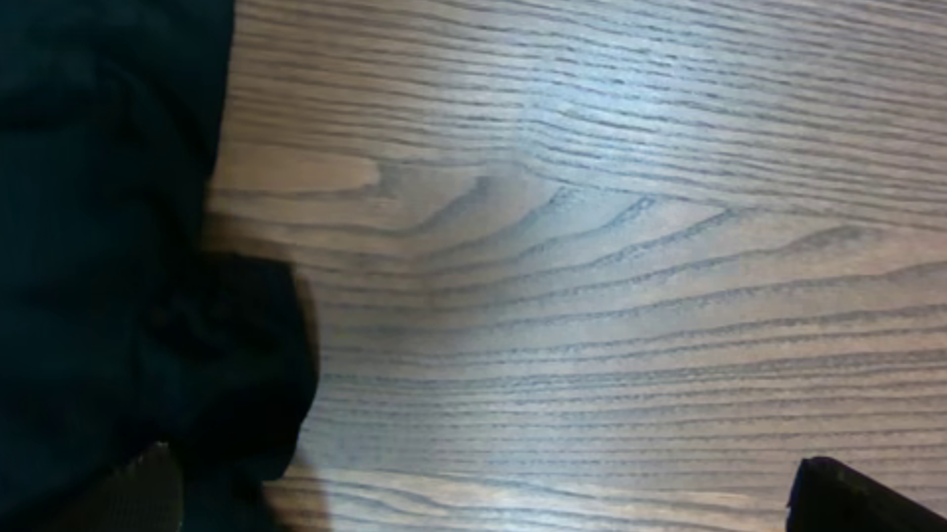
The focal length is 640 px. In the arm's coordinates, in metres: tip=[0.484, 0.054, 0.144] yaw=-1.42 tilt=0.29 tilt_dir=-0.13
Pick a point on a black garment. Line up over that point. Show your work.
Black garment: at (66, 343)
Where the gripper would land: (454, 270)
Gap right in the picture: about -0.127 m
Gap up in the picture: about -0.017 m
Picture right, in the arm's axes = (cos(yaw), sin(yaw)) = (cos(-1.42), sin(-1.42)) = (0.150, -0.989)
Picture up, in the arm's axes = (-sin(yaw), cos(yaw)) = (0.989, 0.150)
Move = gap right * picture right + gap up * picture up = -0.127 * (0.150, -0.989) + (-0.017) * (0.989, 0.150) = (-0.036, 0.123) m
Goal = tip + move = (0.484, 0.054) + (-0.036, 0.123) = (0.448, 0.177) m
Length of the move = sqrt((-0.036)^2 + 0.123^2) = 0.128 m
Lined up before the move (within 0.02 m)? 0.128 >= 0.02, so no
